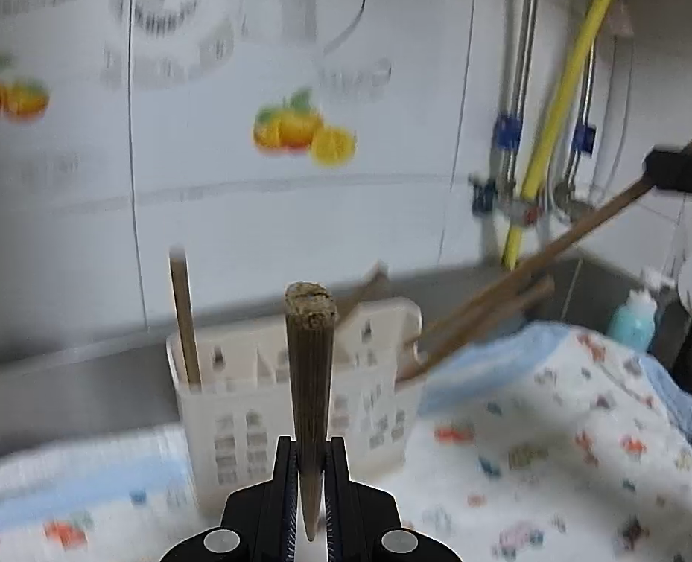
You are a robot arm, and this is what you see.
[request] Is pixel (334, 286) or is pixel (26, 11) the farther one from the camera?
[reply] pixel (334, 286)
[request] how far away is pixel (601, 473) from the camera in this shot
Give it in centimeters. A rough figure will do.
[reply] 40
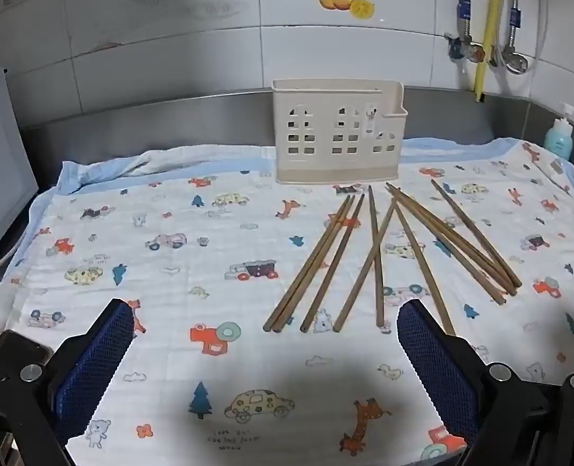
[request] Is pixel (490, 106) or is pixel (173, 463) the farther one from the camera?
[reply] pixel (490, 106)
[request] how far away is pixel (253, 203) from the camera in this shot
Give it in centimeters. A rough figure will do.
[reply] 44
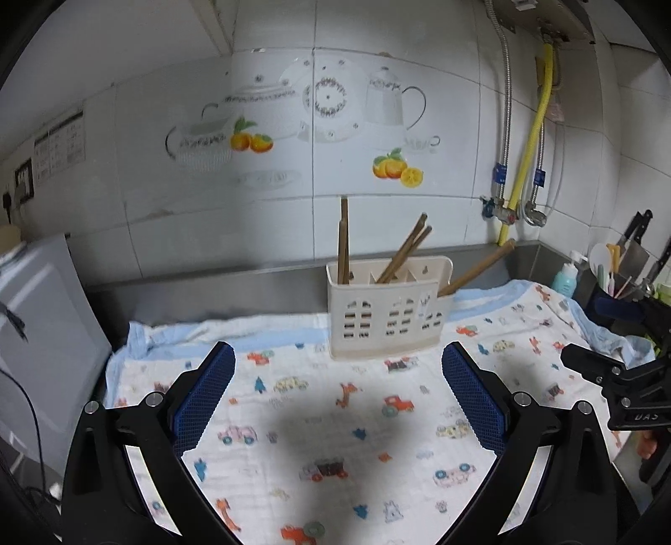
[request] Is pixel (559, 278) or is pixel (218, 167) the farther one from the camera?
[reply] pixel (559, 278)
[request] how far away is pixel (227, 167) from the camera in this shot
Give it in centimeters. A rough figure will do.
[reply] 34
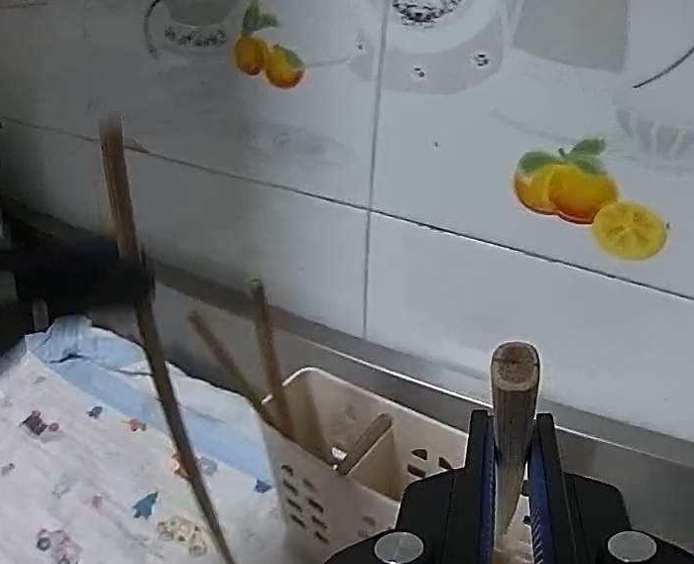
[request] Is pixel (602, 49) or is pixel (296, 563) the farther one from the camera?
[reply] pixel (296, 563)
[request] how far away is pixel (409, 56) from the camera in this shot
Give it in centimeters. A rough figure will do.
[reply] 36
